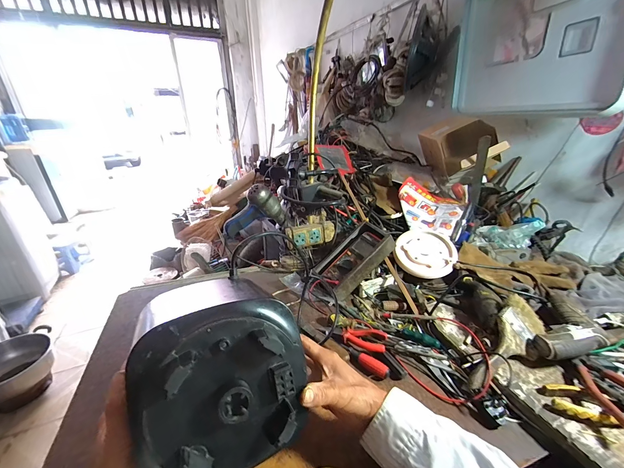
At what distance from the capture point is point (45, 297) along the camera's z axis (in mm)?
1879

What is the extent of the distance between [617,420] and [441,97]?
3.664 feet

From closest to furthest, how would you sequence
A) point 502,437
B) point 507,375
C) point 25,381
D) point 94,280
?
point 502,437 → point 507,375 → point 25,381 → point 94,280

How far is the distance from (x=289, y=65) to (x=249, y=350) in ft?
8.598

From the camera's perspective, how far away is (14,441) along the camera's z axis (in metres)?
1.098

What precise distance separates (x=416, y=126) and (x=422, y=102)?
0.436 feet

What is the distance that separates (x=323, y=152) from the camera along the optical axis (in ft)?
3.679

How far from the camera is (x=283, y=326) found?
302 mm

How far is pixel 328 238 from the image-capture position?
761 millimetres

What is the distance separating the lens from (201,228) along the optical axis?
7.395 ft

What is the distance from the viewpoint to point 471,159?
2.700 ft

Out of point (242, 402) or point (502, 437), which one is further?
point (502, 437)

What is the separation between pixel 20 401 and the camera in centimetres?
120.7

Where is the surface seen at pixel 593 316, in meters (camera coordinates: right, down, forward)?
(0.576, 0.169, 0.553)

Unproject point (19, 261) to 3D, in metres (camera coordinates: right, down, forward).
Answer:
(-1.902, 0.181, 1.757)

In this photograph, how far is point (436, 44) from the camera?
3.736 feet

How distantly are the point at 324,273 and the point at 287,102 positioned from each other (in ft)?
7.317

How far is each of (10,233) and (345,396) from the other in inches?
93.10

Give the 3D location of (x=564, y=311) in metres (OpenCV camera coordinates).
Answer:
(0.487, 0.150, 0.521)

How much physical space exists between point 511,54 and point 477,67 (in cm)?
16.3

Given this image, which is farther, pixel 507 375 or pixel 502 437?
pixel 507 375

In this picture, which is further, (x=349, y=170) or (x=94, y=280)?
(x=94, y=280)

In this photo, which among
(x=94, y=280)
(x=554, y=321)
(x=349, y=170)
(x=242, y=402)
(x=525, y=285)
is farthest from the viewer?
(x=94, y=280)
